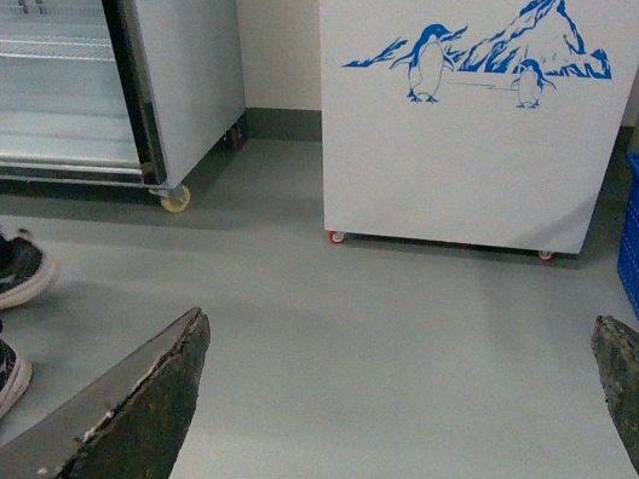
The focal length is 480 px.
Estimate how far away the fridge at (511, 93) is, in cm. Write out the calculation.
Physical size ~ 51.5 cm
Edges: (322, 93), (628, 93)
Apparent size = 628 - 322 = 306 px
Distance from the camera = focal length * physical size / apparent size = 480 * 51.5 / 306 = 80.8 cm
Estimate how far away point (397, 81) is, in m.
0.835
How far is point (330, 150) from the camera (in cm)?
92.0
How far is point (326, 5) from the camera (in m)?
0.791
